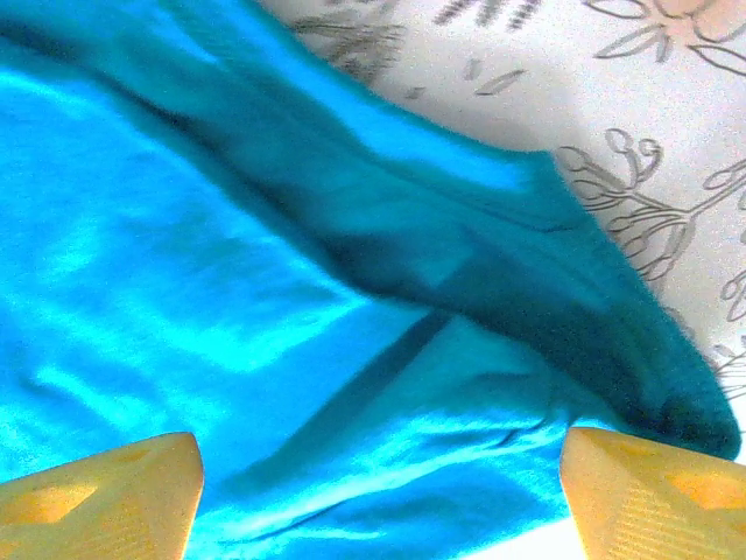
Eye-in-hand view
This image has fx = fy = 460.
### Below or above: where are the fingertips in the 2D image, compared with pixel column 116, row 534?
above

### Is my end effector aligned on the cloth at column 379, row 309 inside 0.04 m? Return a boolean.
true

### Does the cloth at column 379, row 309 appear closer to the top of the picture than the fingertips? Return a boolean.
true

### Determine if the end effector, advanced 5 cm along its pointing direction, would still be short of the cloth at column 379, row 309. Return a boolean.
false

